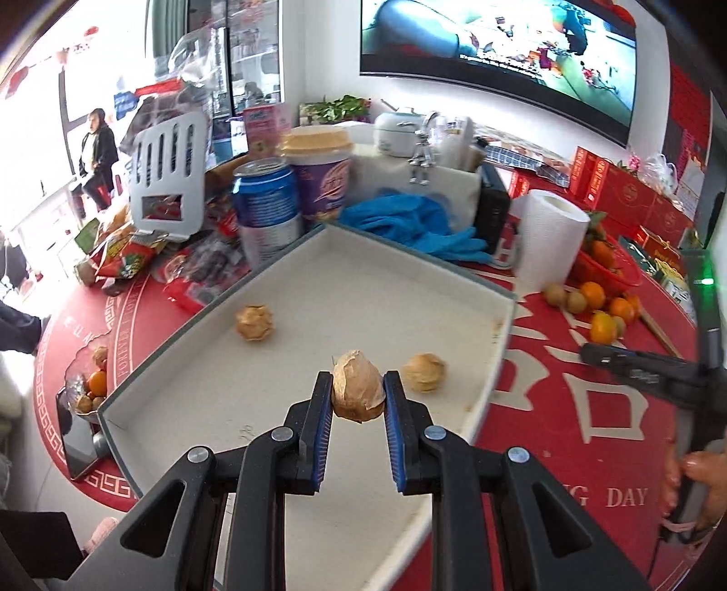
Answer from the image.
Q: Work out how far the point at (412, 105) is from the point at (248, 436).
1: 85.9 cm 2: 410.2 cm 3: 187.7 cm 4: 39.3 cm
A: 3
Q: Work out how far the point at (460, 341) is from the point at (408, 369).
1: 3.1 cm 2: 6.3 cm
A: 2
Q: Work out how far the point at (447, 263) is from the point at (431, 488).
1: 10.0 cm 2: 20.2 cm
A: 2
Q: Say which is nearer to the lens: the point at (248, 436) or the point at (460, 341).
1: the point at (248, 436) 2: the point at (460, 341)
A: 1
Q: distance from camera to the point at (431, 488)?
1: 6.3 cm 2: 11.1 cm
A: 1
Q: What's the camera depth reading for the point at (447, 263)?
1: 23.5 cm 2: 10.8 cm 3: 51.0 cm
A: 1
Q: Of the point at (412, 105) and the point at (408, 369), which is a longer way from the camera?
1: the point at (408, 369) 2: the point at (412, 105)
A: 2
